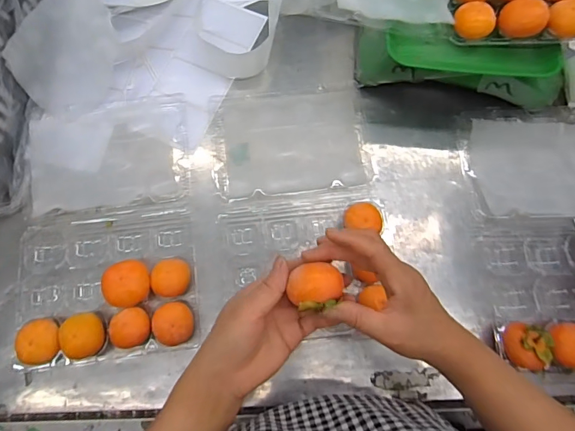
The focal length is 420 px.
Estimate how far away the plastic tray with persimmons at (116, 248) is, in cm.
55.0
